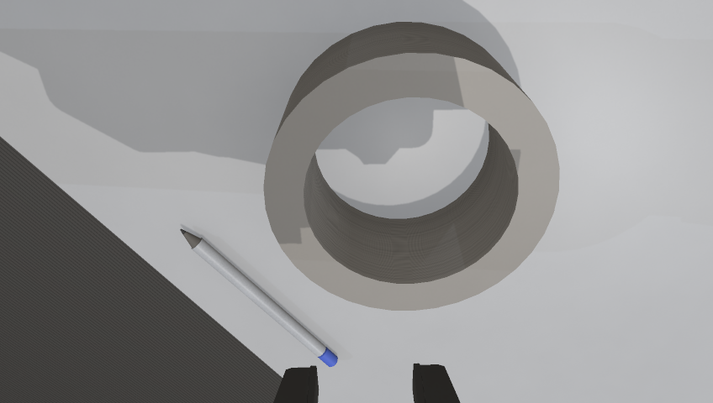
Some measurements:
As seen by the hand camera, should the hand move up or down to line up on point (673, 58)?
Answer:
For the jaws to point directly at point (673, 58), the camera frame direction is up.
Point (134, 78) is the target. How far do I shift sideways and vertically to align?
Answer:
To point right at point (134, 78), I need to shift 9.3 centimeters to the left and 5.1 centimeters up.
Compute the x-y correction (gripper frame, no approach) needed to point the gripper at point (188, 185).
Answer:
The sideways and vertical offset from the gripper's axis to point (188, 185) is 7.9 centimeters to the left and 0.1 centimeters up.
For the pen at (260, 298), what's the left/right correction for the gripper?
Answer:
The left-right offset of the pen at (260, 298) with respect to the end effector is 5.1 centimeters to the left.
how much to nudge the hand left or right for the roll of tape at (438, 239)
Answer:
To line the gripper up with the roll of tape at (438, 239), it needs to move 3.3 centimeters to the right.
